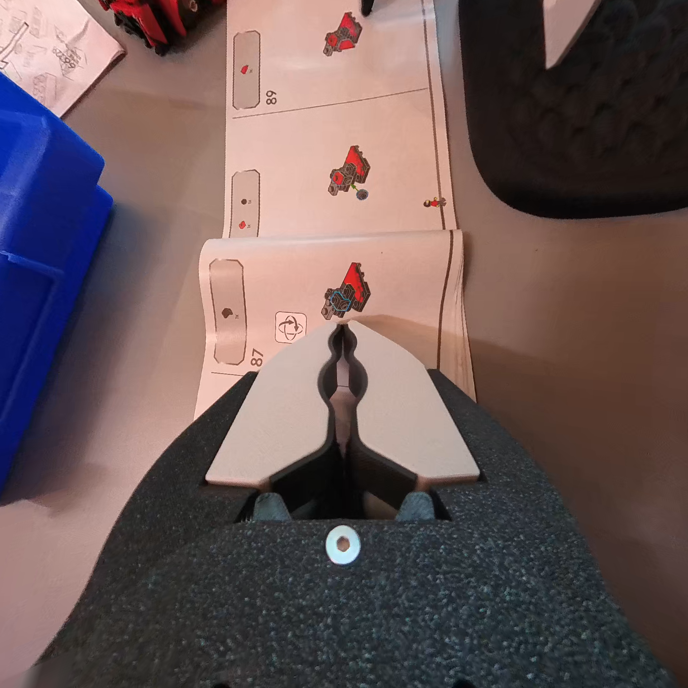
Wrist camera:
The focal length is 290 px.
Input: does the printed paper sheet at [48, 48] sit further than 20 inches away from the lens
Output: No.
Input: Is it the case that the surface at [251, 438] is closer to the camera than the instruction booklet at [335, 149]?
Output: Yes.
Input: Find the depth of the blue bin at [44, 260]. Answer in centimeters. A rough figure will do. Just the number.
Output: 13
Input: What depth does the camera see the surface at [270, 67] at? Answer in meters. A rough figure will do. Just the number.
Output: 0.18
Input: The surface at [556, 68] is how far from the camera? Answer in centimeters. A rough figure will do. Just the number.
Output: 14
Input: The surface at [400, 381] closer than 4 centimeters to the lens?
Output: No.
